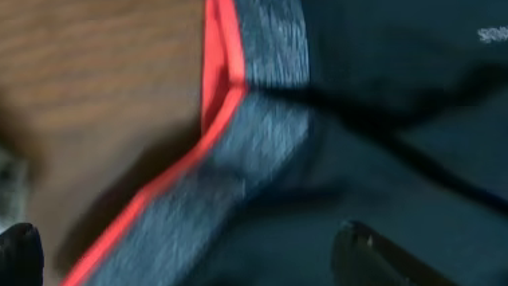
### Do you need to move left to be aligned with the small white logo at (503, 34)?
No

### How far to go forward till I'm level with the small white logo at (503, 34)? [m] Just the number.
0.178

